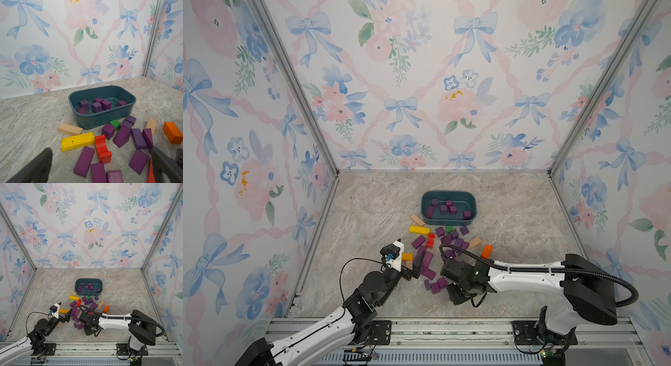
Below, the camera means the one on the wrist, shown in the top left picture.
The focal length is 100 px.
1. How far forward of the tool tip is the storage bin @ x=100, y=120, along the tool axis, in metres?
0.195
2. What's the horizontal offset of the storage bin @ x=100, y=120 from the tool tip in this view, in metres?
0.005 left
